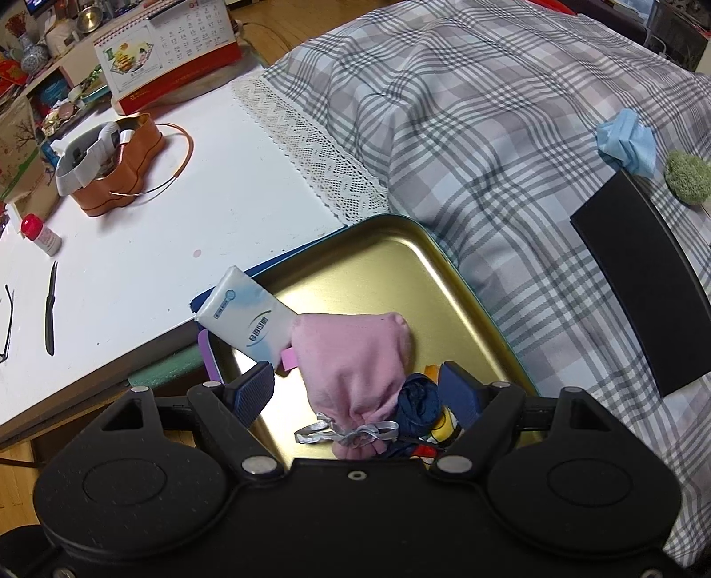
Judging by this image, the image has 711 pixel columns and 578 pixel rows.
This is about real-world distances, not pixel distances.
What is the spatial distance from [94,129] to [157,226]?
0.792 ft

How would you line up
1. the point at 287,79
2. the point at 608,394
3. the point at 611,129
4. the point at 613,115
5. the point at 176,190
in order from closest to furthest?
the point at 608,394, the point at 611,129, the point at 613,115, the point at 176,190, the point at 287,79

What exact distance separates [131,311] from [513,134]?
1.417ft

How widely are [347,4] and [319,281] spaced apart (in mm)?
1955

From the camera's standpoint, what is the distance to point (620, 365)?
0.572 feet

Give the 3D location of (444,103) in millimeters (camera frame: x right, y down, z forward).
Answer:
(84, -185, 285)

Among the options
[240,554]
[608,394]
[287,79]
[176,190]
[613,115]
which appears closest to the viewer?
[240,554]

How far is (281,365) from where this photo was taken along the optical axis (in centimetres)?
24.6

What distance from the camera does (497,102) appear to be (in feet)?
0.91

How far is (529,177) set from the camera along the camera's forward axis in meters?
0.24

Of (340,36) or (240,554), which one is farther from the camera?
(340,36)

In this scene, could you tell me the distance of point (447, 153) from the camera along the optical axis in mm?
269

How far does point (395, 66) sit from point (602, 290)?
32.8 cm

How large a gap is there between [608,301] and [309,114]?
400 millimetres

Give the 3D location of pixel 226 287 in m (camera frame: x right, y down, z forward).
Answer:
(-0.095, -0.002, 0.225)

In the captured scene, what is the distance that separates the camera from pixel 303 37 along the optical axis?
1171mm

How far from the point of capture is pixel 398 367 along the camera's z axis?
218mm

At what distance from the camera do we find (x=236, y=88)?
0.47 meters

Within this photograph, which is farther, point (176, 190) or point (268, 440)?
point (176, 190)

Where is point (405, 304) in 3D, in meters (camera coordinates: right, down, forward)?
(0.038, 0.012, 0.276)

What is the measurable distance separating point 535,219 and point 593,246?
0.168ft

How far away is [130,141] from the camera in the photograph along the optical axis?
0.36m

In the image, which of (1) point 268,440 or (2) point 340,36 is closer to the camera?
(1) point 268,440
